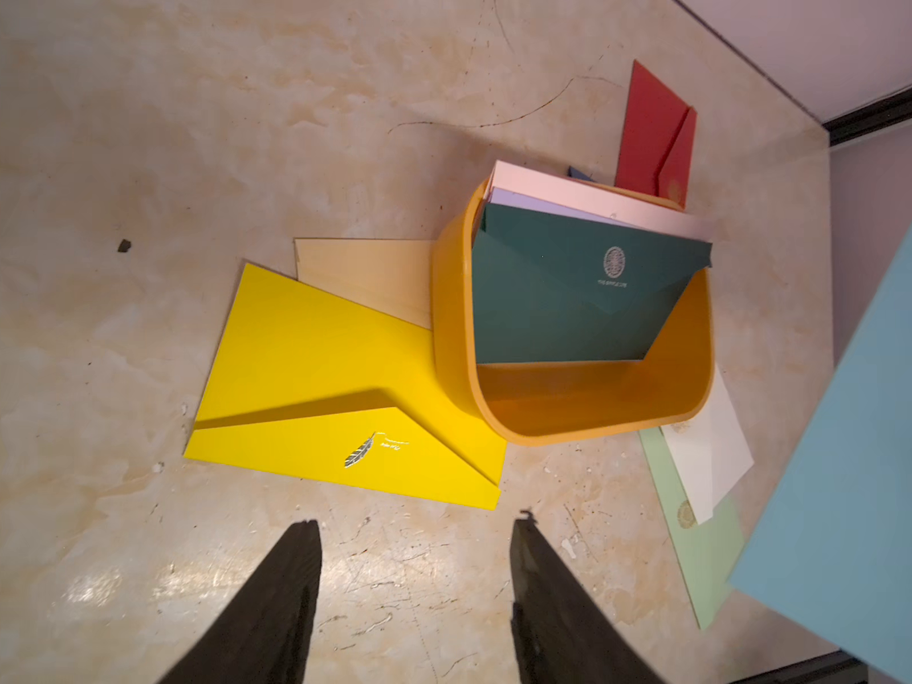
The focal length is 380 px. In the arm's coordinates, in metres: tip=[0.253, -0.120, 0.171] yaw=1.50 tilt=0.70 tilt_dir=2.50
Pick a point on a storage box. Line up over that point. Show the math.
Storage box: at (455, 332)
Where the gripper would land: (301, 442)
Error right in the image ~ 0.086 m
Error up in the image ~ 0.062 m
Image right, in the arm's axes = (cos(yaw), sin(yaw)) = (cos(1.50), sin(1.50)) = (0.071, 0.997)
Image up, in the arm's axes = (-sin(yaw), cos(yaw)) = (-0.997, 0.071)
Move = error right * image right + error up * image up = 0.086 * (0.071, 0.997) + 0.062 * (-0.997, 0.071) = (-0.056, 0.090) m
Target = tip + move = (0.253, -0.120) + (-0.056, 0.090) = (0.197, -0.030) m
Length of the move = sqrt((-0.056)**2 + 0.090**2) = 0.106 m
Lined up to begin with (within 0.02 m)? 0.106 >= 0.02, so no
